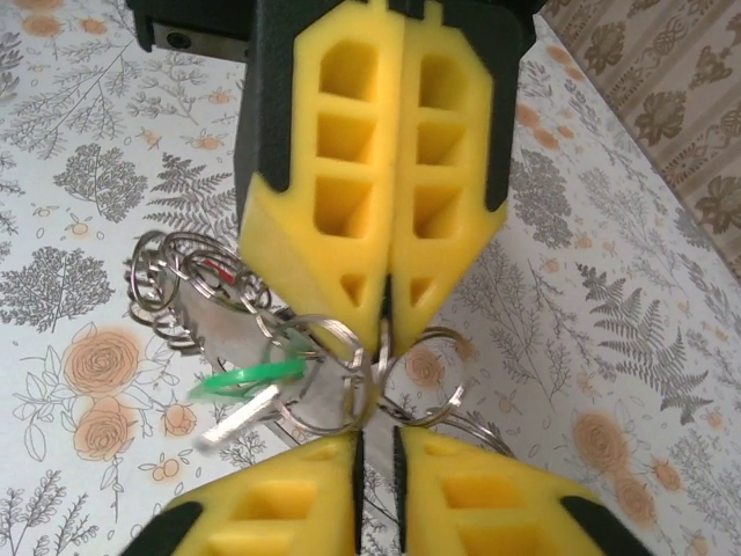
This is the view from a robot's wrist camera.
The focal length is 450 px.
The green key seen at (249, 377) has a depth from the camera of 11 cm.
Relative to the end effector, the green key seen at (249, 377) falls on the left.
